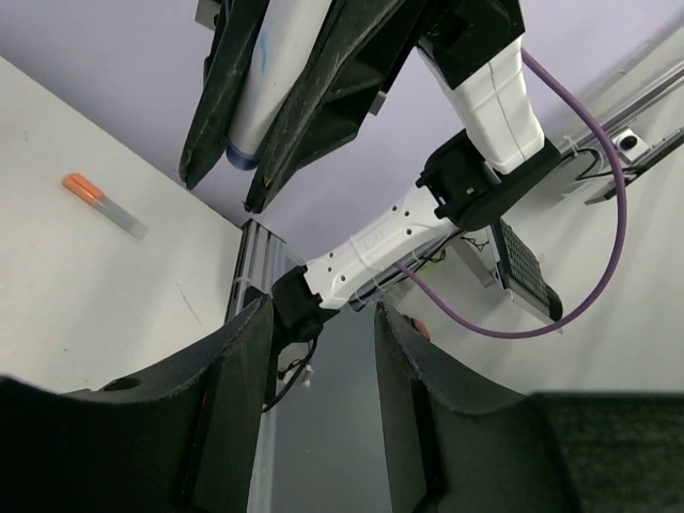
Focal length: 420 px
the orange-ended pen seen at <104, 205> z-depth: 55 cm
the spot at pixel <266, 202> z-depth: 11 cm
the spot at pixel <611, 298> z-depth: 119 cm
the spot at pixel <360, 158> z-depth: 77 cm
the spot at pixel <247, 61> z-depth: 11 cm
the spot at pixel <601, 238> z-depth: 105 cm
straight-line distance the orange-ended pen seen at <104, 205> to the spot at pixel <247, 61>: 53 cm
